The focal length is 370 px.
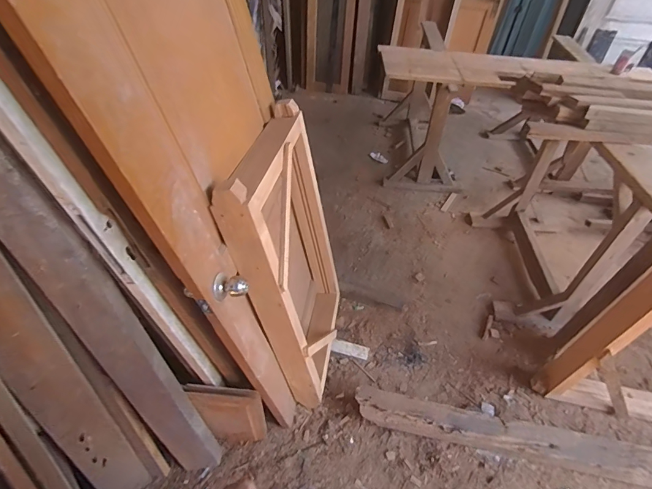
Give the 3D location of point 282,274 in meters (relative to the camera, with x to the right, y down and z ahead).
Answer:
(-0.121, 0.084, 1.025)

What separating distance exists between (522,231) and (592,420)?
105.2 centimetres

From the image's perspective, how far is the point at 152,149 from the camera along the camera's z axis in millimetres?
690

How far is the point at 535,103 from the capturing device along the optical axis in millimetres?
1512

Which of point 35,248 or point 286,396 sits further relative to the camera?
point 286,396

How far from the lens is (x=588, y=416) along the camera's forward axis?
1461mm

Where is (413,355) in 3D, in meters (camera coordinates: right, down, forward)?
(0.396, 0.501, 1.665)

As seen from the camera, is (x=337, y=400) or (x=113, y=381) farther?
(x=337, y=400)

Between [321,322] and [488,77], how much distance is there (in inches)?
64.15

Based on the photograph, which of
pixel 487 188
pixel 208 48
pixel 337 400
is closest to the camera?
pixel 208 48

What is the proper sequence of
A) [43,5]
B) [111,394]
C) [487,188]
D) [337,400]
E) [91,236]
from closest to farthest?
[43,5] < [91,236] < [111,394] < [337,400] < [487,188]

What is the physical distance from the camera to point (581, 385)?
59.91 inches

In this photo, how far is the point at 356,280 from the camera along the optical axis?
192.5 centimetres

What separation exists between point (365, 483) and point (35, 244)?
4.058ft

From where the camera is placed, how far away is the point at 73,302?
84.3 centimetres

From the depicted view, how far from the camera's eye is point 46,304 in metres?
0.842

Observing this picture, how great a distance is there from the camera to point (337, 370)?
5.220 feet

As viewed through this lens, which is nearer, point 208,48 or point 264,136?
point 208,48

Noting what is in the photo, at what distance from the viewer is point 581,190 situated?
242.3 centimetres

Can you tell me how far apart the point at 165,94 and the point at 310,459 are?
125.9cm

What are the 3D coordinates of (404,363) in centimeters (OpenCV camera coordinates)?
(34.5, 52.6, 163.3)

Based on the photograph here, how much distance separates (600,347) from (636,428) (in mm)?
511

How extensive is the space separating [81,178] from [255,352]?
2.150 ft
